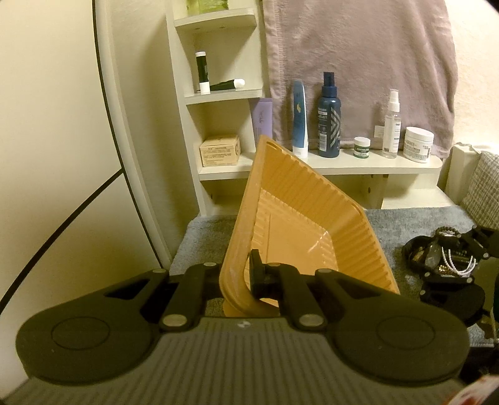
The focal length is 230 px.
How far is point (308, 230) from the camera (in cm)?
33.8
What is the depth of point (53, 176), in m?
0.26
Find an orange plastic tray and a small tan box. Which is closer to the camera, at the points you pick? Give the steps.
Orange plastic tray: pixel (300, 221), depth ~ 34.3 cm
Small tan box: pixel (220, 151), depth ~ 39.4 cm
Compare the depths: 34.3 < 39.4
Answer: orange plastic tray
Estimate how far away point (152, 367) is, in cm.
3.9
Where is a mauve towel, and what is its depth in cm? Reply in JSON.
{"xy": [378, 47], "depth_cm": 30.8}
